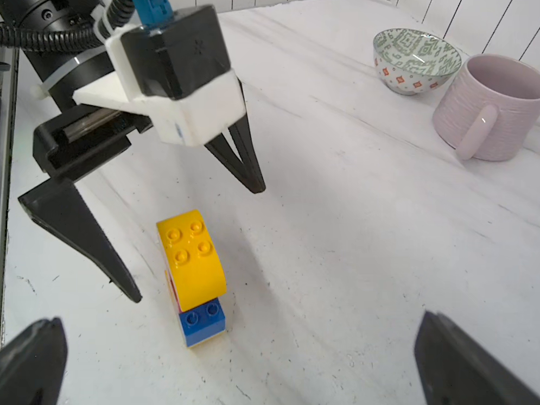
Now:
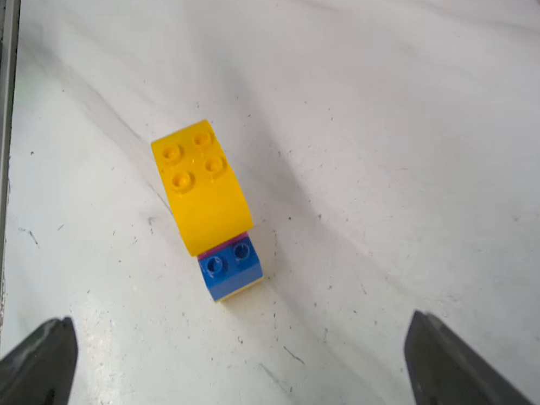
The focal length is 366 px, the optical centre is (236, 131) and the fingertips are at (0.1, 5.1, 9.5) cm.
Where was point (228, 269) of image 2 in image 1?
[201, 322]
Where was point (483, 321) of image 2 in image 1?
[377, 370]
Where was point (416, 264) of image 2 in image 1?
[335, 326]
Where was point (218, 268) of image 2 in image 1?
[194, 321]
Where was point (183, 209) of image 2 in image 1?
[179, 277]
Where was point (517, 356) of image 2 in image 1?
[395, 396]
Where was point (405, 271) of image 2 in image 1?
[327, 331]
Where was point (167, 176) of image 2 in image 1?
[170, 252]
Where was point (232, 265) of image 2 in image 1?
[204, 319]
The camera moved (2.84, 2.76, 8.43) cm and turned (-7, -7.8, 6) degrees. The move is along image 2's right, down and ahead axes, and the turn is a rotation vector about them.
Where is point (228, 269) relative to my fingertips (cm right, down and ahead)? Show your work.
In image 1: (201, 322)
Lens distortion: small
Corrected for the turn = (201, 322) rotated by (7, 7.8, -6) degrees = (268, 268)
Shift in x = 268 - 228 = 40 px
Pixels from centre = 268 - 236 = 32 px
Depth = (focal length × move right - pixels from centre × move ahead) / shift = (366 × 2.84 - 32 × 8.43) / 40 = (1039.44 - 269.76) / 40 = 769.68 / 40 = 19.2 cm
Right of the camera ≈ -0.4 cm
Down from the camera ≈ 6.8 cm
Offset = (right, down, depth) - fingertips = (-0.4, 6.8, 19.2) - (0.1, 5.1, 9.5) = (-0.5, 1.7, 9.7) cm
Would the fingertips close on that exact spot? no
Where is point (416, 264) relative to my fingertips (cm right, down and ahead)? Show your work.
In image 1: (335, 326)
Lens distortion: small, but non-square pixels can throw off triangulation
Depth ≈ 22.4 cm
Right of the camera ≈ 11.0 cm
Down from the camera ≈ 7.6 cm
Offset = (right, down, depth) - fingertips = (11.0, 7.6, 22.4) - (0.1, 5.1, 9.5) = (10.9, 2.5, 12.9) cm
Would the fingertips close on that exact spot? no
